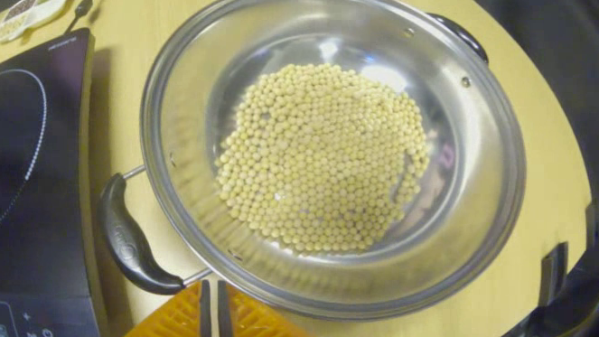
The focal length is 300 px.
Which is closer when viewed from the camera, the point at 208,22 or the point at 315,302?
the point at 315,302

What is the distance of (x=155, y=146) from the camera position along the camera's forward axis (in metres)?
0.157

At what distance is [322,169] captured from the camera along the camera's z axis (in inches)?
9.15

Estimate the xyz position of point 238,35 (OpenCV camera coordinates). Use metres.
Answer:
(-0.046, -0.131, 0.224)

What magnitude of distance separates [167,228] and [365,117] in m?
0.201

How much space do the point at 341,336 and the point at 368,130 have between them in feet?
0.638

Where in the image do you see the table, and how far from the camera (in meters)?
(165, 14), 0.288 meters

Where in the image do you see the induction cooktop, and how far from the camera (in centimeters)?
(4,183), 13.9 centimeters

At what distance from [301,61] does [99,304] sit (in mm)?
290

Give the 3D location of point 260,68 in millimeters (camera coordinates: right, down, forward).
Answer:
(-32, -106, 255)

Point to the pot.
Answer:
[332,147]

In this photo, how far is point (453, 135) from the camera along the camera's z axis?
0.833 feet

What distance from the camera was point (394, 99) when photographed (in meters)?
0.269

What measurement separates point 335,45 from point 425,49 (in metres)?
0.092

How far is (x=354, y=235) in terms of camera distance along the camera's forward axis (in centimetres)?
22.0

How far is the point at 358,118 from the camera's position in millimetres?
257

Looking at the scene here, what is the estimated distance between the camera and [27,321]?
10.8 centimetres

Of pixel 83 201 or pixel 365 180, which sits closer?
pixel 83 201

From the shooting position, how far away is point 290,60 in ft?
0.864

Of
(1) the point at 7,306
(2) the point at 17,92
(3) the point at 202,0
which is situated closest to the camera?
(1) the point at 7,306
